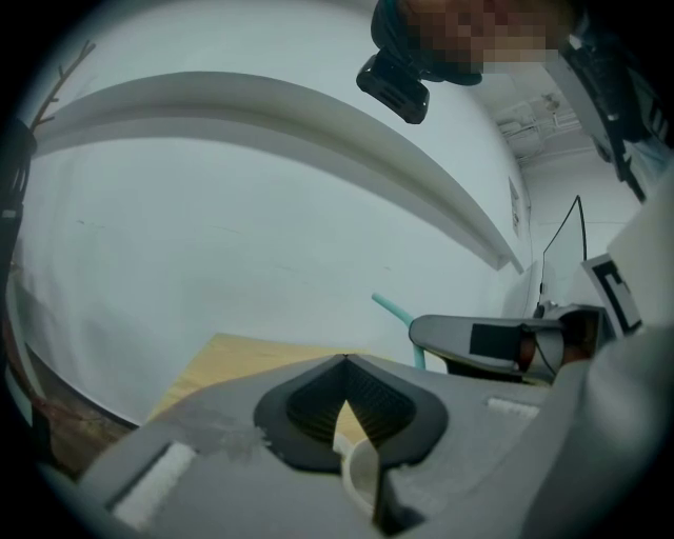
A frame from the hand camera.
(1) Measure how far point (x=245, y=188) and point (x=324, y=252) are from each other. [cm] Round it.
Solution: roughly 31 centimeters
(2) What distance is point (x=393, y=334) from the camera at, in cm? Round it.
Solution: I'd say 64 centimeters.
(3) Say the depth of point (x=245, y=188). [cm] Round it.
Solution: It's about 40 centimeters away.
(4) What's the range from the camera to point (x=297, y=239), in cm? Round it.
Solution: The depth is 47 centimeters.
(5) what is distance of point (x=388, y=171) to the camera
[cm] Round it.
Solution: About 57 centimeters from the camera.
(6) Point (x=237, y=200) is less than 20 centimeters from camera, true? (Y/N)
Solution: N
